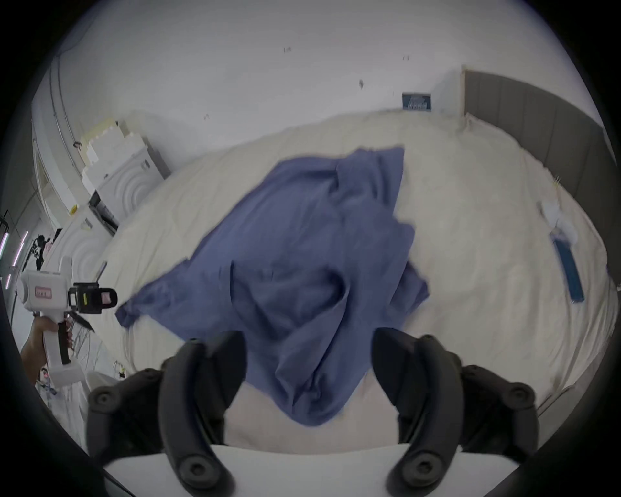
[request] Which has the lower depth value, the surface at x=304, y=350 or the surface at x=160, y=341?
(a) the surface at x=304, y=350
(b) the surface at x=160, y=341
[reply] a
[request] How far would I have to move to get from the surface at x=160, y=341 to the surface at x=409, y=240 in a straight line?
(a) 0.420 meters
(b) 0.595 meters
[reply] a
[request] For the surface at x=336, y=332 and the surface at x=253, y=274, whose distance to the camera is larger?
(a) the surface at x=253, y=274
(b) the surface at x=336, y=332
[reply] a
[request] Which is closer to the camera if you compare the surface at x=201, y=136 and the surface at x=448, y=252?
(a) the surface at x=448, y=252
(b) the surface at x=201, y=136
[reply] a
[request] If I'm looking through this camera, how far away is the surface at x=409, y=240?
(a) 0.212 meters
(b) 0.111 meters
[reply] a
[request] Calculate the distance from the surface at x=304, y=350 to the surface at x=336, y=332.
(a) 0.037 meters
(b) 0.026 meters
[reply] a
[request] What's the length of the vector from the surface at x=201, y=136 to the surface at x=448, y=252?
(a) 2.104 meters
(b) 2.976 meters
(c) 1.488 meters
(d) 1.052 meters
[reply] c
